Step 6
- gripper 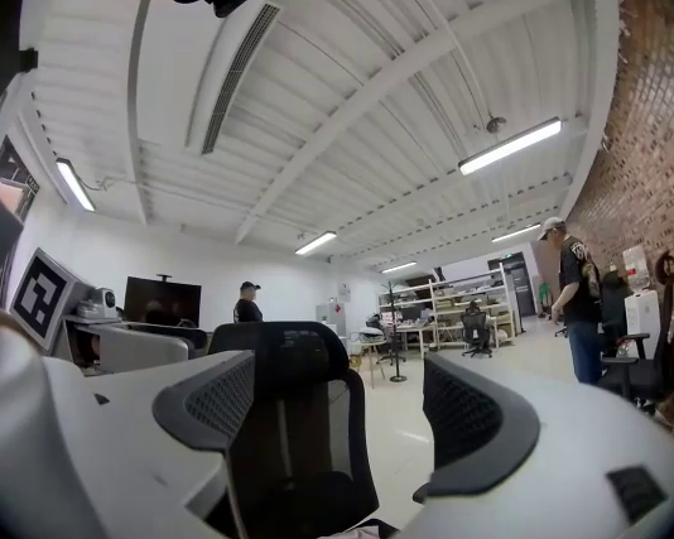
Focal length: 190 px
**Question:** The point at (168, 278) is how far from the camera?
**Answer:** 2.76 meters.

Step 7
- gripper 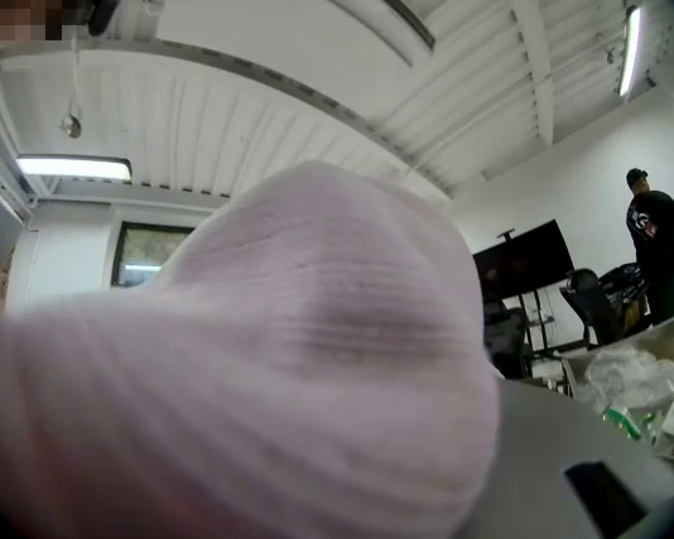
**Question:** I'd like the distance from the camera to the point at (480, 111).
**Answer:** 1.32 meters.

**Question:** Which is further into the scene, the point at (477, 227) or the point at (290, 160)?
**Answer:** The point at (477, 227).

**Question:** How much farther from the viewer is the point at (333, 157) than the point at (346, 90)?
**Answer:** 0.91 meters.

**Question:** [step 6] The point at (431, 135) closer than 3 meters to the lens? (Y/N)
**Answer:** Y.

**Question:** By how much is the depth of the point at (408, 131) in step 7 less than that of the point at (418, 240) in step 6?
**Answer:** 2.70 meters.

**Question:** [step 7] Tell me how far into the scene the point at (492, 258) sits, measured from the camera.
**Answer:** 2.07 meters.

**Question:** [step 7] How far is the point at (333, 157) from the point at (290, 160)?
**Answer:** 0.46 meters.

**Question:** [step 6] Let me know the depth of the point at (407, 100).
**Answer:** 1.29 meters.

